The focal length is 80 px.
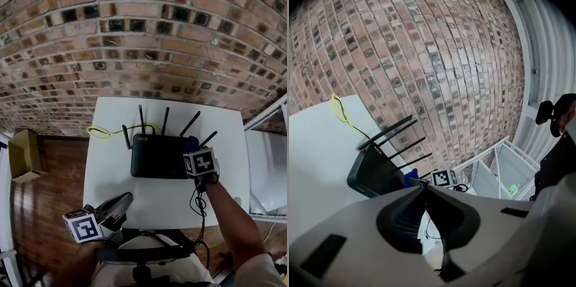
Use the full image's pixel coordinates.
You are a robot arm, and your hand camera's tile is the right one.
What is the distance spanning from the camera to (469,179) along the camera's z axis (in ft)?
4.764

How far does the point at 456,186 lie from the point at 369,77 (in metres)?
0.672

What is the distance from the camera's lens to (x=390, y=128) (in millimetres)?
243

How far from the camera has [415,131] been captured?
1.927 ft

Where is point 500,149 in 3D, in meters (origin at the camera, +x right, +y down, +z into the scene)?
(1.034, 0.098, 1.102)

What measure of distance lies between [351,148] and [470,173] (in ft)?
4.900

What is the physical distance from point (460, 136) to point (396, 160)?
22.64 inches

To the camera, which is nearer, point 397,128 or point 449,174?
point 449,174

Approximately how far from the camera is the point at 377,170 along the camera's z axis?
9.68 inches

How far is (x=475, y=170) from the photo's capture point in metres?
1.178

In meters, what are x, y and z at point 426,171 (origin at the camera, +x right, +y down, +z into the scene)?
(-0.068, 0.309, 0.889)

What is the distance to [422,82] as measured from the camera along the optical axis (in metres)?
0.428

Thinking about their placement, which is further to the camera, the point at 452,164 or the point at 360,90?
the point at 452,164

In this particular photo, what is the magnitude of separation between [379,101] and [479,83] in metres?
0.713

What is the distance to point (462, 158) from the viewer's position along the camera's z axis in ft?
3.203

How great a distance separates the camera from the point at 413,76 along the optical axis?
39.1 cm

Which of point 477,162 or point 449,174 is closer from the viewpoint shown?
point 449,174
